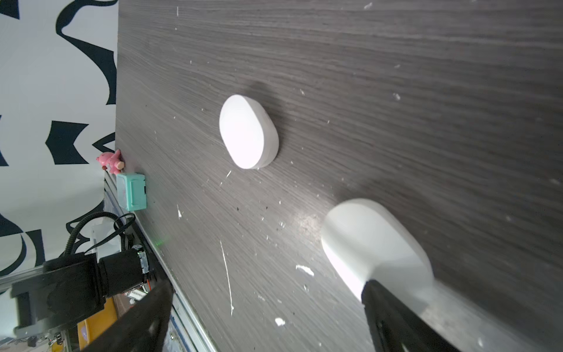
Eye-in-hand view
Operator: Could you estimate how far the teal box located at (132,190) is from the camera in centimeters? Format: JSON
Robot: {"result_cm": 34.8}
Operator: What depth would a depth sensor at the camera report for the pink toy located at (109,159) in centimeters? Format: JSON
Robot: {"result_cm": 42.5}
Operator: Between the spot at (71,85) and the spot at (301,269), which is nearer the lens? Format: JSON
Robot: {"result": "spot at (301,269)"}
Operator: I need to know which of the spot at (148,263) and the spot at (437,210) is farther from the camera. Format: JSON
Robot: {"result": "spot at (148,263)"}
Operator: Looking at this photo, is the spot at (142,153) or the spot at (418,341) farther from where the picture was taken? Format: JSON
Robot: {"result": "spot at (142,153)"}
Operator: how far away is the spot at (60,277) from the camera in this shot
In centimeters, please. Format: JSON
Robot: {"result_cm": 26.3}
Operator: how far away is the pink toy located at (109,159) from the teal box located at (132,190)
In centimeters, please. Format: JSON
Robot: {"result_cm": 14.0}
